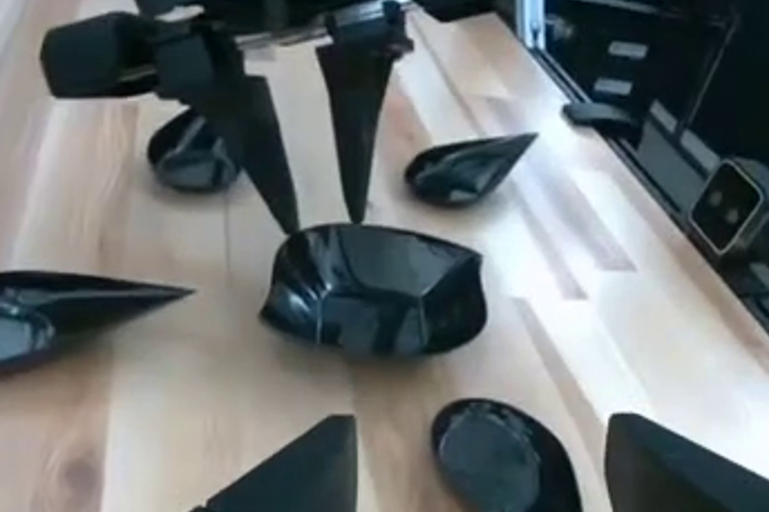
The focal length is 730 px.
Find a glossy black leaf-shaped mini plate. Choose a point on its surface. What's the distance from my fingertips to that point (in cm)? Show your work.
Where the fingertips would meet: pixel (487, 453), depth ~ 11.0 cm
Glossy black leaf-shaped mini plate: pixel (378, 294), depth ~ 28.6 cm
Forward = object depth - fingertip depth = 28.6 - 11.0 = 17.6 cm
Right of the fingertips ~ -2.7 cm
Down from the fingertips ~ -3.2 cm
Total distance = sqrt(forward**2 + right**2 + down**2) = sqrt(17.6**2 + (-2.7)**2 + (-3.2)**2) = 18.1 cm
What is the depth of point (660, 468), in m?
0.087
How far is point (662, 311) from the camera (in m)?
0.376
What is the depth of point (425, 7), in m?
0.257
